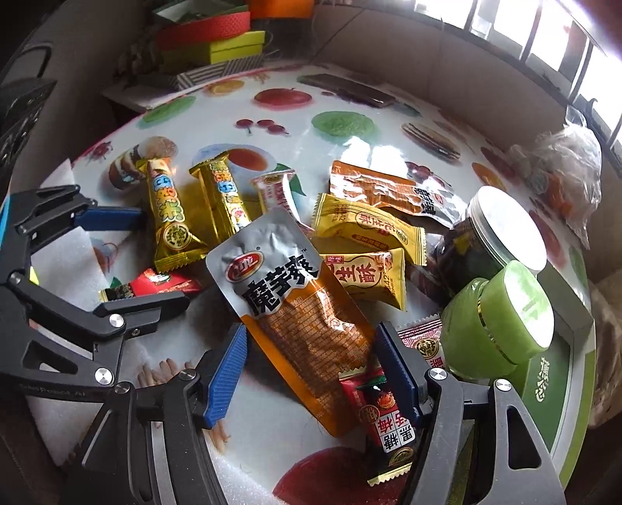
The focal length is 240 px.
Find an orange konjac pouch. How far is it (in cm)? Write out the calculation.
Pixel: (294, 307)
Opposite edges: (264, 352), (347, 293)
Apparent span = sqrt((347 - 264)^2 + (352 - 293)^2) = 102 px
Real span: about 5.2 cm
Distance from the camera = focal length * real span / apparent span = 240 * 5.2 / 102 = 12.2 cm
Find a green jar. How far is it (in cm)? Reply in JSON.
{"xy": [497, 323], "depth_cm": 8.0}
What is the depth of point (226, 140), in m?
0.215
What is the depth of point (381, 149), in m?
0.232
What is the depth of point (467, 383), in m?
0.068
